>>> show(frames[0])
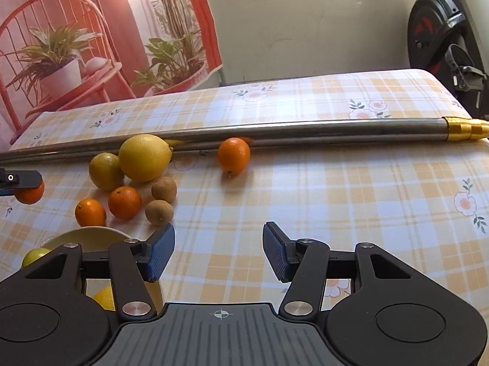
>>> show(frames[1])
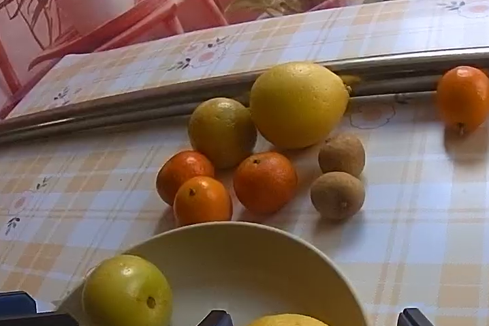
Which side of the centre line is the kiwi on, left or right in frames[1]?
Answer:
Right
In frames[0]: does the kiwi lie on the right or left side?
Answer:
Left
